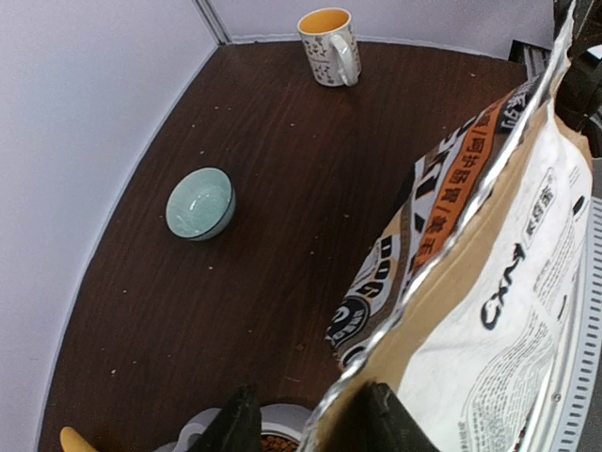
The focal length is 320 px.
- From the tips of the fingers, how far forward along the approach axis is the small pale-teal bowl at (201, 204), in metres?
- About 0.371 metres, forward only.
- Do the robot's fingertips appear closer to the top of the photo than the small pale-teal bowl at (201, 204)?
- No.
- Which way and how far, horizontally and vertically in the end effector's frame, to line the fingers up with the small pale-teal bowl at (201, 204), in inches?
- Go 6.6 inches left and 2.3 inches down.
